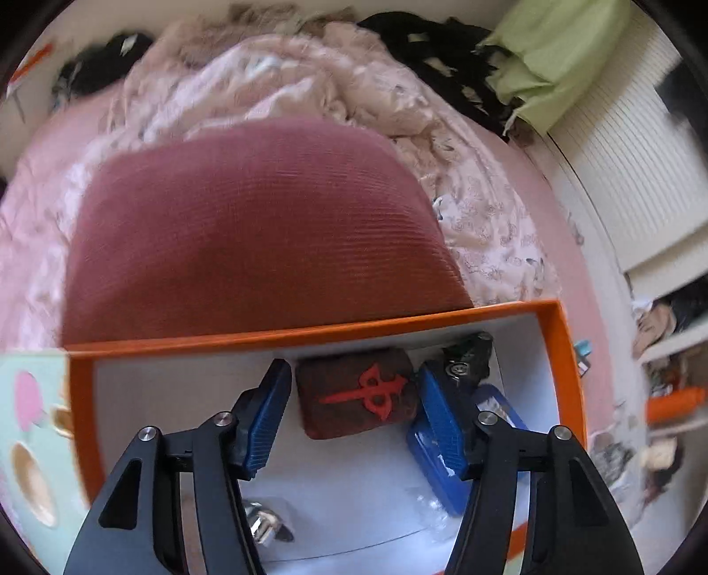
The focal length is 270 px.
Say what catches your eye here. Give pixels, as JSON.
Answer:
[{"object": "blue case", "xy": [500, 407]}, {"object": "orange box", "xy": [310, 339]}, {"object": "dark pouch", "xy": [359, 398]}]

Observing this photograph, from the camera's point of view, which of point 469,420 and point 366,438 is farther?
point 366,438

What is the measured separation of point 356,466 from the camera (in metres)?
0.130

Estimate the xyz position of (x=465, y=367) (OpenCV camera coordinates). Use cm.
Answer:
(5.7, 3.3, 12.9)

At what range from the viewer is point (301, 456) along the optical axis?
12.6 centimetres

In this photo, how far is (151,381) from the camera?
0.382 ft

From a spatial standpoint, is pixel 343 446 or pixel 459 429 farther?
pixel 343 446

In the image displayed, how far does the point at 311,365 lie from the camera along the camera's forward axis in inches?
4.76

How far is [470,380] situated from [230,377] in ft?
0.412

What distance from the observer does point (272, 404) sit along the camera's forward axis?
0.087 meters

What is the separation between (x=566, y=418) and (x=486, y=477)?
11.0cm

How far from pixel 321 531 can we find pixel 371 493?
3.8cm

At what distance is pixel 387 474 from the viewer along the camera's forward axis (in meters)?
0.131

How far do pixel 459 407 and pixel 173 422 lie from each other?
0.141 meters

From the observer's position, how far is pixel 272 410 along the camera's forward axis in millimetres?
86

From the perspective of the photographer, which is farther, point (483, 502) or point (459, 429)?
point (459, 429)

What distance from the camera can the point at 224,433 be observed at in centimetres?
6.4

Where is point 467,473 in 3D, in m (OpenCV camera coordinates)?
(0.030, 0.045, 0.057)
